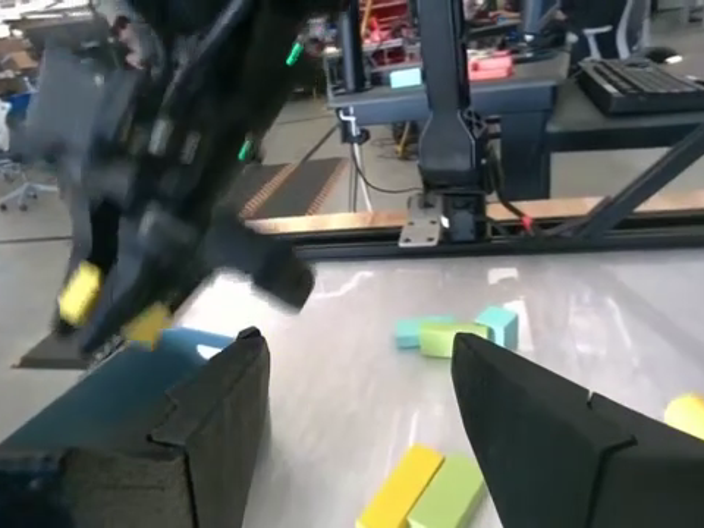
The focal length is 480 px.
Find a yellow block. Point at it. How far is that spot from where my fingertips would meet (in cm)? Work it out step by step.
Where the fingertips would meet: at (363, 351), depth ~ 11.0 cm
Yellow block: at (392, 503), depth ~ 31.2 cm
Forward = object depth - fingertip depth = 31.2 - 11.0 = 20.2 cm
Right of the fingertips ~ 3.8 cm
Down from the fingertips ~ 13.7 cm
Distance = sqrt(forward**2 + right**2 + down**2) = sqrt(20.2**2 + 3.8**2 + 13.7**2) = 24.7 cm
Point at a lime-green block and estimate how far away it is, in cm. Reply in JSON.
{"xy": [451, 499], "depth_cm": 30.8}
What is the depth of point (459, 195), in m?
0.603
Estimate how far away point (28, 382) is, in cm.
211.4
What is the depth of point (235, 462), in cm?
7.9
